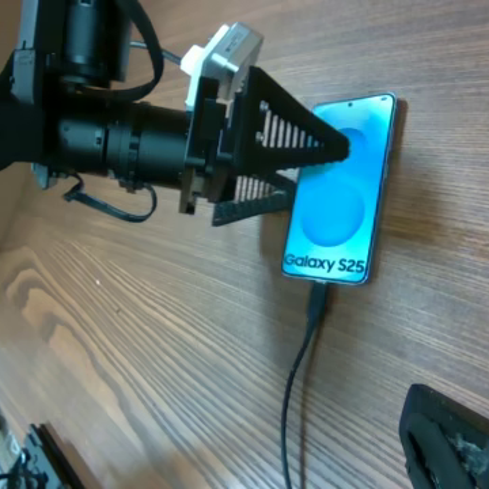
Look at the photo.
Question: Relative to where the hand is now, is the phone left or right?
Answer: right

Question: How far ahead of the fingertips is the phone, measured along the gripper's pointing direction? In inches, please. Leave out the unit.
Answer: 9.5

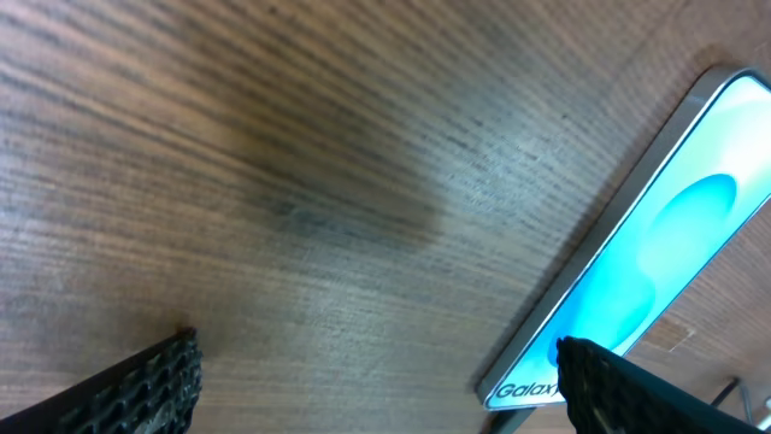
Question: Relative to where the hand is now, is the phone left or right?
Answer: right

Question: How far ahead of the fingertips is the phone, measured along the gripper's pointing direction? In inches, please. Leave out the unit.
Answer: 1.9

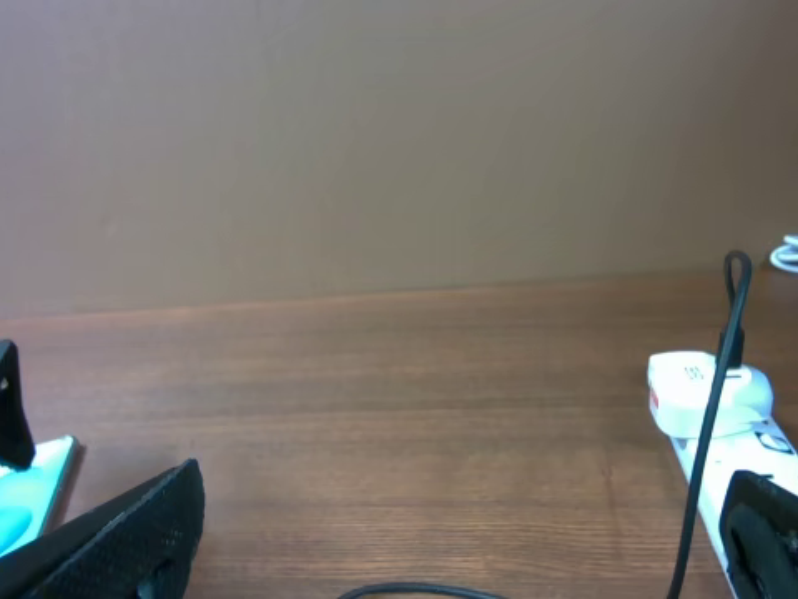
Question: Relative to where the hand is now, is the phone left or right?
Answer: left

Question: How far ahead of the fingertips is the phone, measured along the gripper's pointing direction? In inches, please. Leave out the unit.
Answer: 7.9

